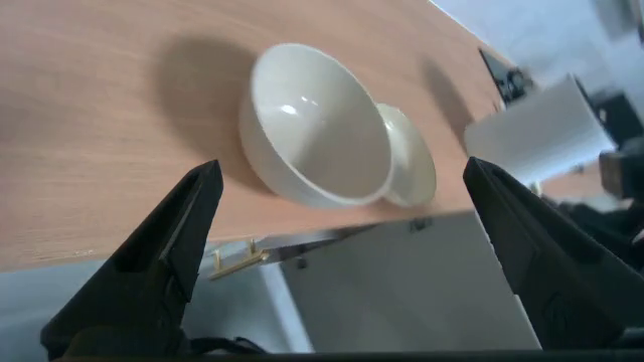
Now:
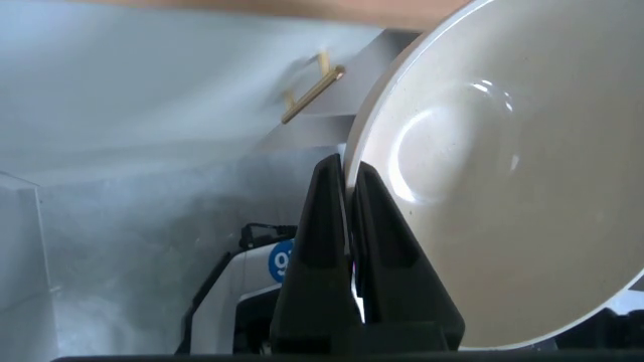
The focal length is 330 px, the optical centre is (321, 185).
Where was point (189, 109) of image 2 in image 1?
hidden
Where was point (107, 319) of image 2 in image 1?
out of view
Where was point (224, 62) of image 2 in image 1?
hidden
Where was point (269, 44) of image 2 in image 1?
hidden
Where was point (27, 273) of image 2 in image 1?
out of view
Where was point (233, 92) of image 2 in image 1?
hidden
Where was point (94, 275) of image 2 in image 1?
out of view
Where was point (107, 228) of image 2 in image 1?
out of view
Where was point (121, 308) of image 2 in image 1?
out of view
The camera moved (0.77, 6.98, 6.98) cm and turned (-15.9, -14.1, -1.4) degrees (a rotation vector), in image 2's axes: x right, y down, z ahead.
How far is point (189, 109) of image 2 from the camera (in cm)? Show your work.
Match in image 1: hidden, so can't triangulate
Depth ≈ 37.4 cm
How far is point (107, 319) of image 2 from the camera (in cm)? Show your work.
Match in image 1: out of view, so can't triangulate
Depth ≈ 71.8 cm
